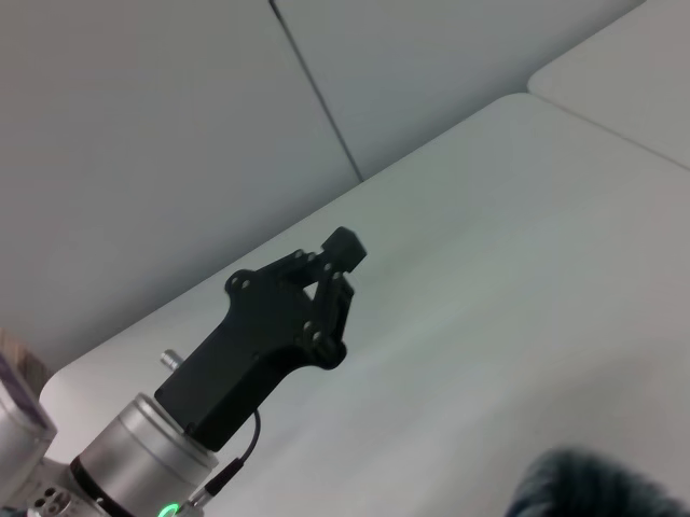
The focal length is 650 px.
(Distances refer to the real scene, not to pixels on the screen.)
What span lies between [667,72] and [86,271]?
57.6cm

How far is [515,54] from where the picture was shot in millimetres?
681

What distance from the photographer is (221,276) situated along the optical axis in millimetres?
660

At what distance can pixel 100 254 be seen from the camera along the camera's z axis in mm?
632

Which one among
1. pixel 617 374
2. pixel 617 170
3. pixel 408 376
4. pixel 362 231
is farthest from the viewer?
pixel 362 231

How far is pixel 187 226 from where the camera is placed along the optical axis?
25.56 inches

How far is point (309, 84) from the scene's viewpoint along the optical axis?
0.616 meters

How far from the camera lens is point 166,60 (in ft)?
1.823

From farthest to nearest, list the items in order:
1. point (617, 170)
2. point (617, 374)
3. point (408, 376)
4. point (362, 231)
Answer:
point (362, 231), point (617, 170), point (408, 376), point (617, 374)

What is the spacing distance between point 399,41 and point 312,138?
12.4 cm

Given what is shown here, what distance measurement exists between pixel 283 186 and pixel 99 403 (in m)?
0.268

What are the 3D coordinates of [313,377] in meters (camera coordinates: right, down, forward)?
(-0.030, 0.092, 0.514)

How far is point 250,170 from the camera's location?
642 mm

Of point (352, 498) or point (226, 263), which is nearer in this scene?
point (352, 498)

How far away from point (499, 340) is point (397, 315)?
9.1 cm

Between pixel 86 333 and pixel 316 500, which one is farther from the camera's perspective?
pixel 86 333

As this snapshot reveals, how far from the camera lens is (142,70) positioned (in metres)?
0.552

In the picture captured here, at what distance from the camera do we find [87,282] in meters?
0.644

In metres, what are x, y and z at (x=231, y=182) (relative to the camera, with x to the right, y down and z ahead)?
(-0.117, -0.077, 0.640)

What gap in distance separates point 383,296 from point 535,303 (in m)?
0.127

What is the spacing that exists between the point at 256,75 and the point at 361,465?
1.158 feet

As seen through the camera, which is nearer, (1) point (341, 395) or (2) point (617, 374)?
(2) point (617, 374)

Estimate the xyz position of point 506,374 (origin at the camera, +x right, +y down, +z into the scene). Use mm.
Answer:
(105, 77, 444)
